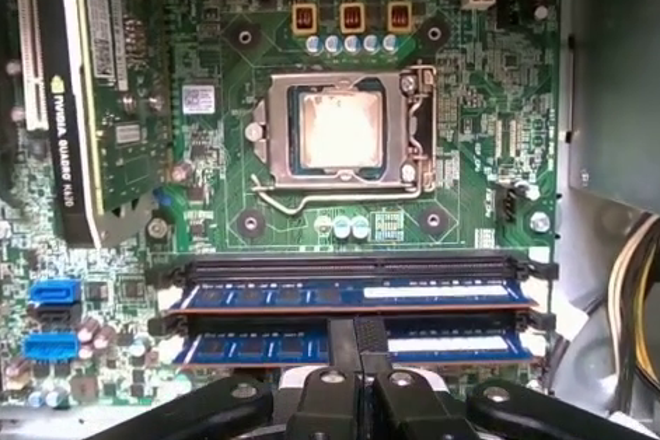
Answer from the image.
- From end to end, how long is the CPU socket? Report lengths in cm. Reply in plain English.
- It comes to about 7.5 cm.
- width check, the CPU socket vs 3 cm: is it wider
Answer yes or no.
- yes
